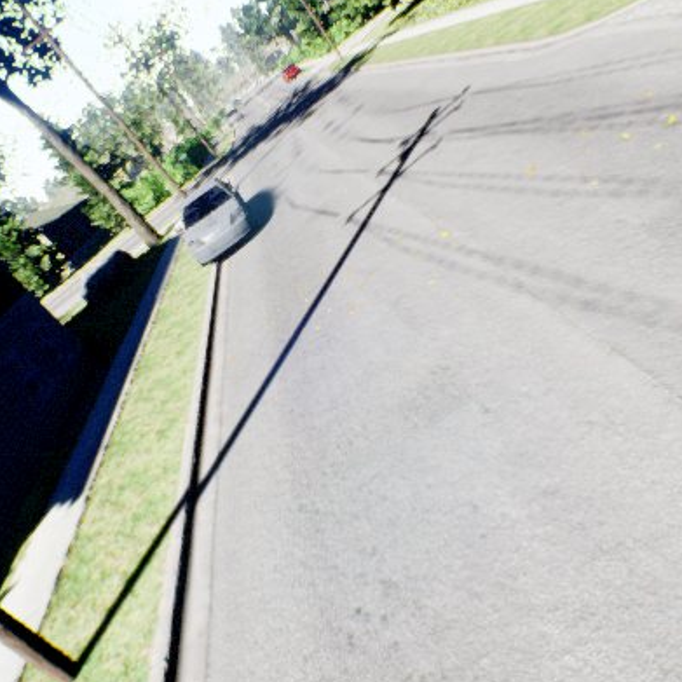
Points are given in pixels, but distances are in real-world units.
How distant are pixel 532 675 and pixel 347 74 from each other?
1254 inches

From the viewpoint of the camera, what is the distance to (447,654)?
365cm

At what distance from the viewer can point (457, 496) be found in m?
4.43

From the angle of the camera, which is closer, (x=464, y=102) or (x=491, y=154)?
(x=491, y=154)

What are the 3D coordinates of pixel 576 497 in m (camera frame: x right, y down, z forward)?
(1.47, 0.96, 3.85)

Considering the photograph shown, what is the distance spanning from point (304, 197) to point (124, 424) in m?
7.61

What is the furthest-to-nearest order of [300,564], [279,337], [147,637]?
[279,337], [147,637], [300,564]

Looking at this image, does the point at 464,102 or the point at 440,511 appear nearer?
the point at 440,511

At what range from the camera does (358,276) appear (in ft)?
27.9

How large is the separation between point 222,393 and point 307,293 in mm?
2155

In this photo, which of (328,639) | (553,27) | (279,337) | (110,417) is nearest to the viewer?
(328,639)

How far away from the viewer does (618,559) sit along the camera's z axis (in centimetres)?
345

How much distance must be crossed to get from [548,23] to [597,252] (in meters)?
9.21

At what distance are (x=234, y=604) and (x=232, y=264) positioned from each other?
10031 mm

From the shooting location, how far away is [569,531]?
3730 millimetres

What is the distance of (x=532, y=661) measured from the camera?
11.0 feet

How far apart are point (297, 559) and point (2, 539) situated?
10127 mm

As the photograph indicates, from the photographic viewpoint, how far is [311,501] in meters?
5.41

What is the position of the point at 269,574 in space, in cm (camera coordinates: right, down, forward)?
(-64, 197, 506)

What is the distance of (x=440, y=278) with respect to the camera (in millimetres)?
6933

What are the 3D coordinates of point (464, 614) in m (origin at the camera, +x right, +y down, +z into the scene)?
(0.73, 1.65, 3.76)

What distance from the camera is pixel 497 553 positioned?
3.91 m
